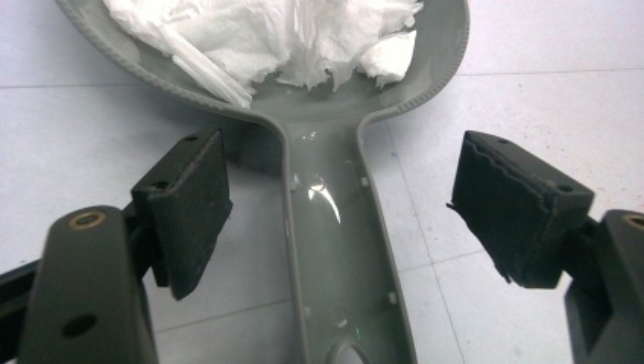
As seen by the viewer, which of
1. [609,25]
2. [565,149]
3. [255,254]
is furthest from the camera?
[609,25]

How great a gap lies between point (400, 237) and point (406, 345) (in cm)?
6.8

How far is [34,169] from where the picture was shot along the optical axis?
10.9 cm

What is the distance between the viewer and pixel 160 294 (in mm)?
106

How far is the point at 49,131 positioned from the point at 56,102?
0.012m

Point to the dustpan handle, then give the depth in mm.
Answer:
(334,228), 84 mm

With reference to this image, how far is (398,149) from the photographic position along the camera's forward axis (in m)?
0.150

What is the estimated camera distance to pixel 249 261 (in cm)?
11.6

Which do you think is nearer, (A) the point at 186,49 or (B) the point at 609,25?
(A) the point at 186,49

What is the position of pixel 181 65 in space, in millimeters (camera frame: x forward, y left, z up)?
(103, 44, 37)

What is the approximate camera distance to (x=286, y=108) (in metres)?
0.114

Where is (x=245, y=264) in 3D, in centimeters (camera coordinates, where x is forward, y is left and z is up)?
(11.6, 2.7, -2.9)

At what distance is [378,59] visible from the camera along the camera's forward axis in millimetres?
114

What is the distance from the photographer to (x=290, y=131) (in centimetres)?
9.6

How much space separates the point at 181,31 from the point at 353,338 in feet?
0.341

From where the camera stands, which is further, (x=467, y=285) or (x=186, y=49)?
(x=467, y=285)

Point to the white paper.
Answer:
(289, 35)

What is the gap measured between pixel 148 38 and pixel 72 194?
58mm

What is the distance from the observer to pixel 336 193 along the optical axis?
88 mm
